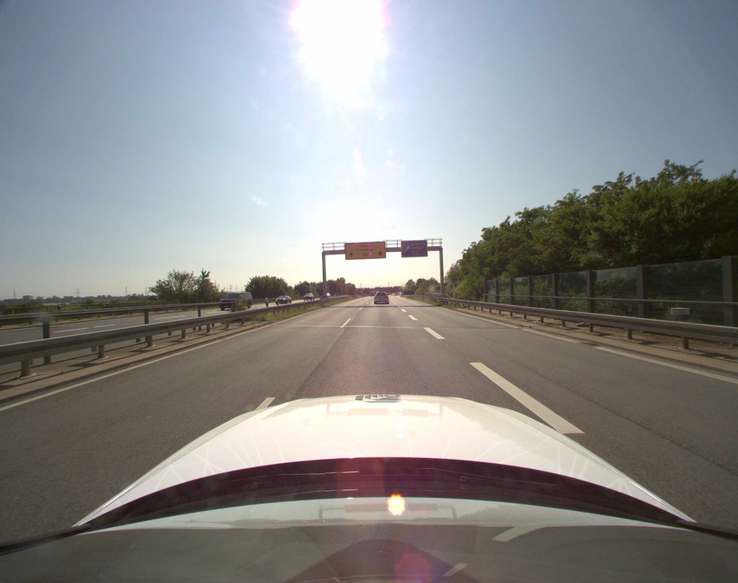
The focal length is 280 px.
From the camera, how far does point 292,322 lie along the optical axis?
1453cm

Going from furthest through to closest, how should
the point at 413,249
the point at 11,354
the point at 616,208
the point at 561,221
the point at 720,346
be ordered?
the point at 413,249 > the point at 561,221 > the point at 616,208 > the point at 720,346 > the point at 11,354

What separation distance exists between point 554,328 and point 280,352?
370 inches

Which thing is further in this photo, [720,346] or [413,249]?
[413,249]

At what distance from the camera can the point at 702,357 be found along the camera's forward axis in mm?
5592

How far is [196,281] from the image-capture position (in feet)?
124

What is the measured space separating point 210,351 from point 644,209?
2579cm

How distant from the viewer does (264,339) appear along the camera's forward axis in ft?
30.2

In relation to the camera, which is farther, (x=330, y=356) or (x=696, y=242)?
(x=696, y=242)

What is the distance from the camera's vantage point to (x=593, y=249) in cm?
1926

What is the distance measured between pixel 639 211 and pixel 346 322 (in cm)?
1977

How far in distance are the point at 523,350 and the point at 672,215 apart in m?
17.4

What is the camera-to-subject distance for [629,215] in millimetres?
17835

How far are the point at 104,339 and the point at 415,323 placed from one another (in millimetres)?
10432

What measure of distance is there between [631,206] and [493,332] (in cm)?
1660

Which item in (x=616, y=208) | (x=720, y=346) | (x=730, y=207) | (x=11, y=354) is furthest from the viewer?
(x=616, y=208)

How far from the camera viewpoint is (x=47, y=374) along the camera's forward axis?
507 cm

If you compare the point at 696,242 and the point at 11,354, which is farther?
the point at 696,242

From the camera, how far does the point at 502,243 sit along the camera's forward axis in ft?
116

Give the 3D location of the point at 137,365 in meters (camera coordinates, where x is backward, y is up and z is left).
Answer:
(-6.05, -1.63, 5.18)

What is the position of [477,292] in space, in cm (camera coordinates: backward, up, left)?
(-3349, -32, -1249)

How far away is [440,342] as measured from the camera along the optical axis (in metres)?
8.19

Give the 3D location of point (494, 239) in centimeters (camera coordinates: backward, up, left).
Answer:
(-4030, 727, -1761)
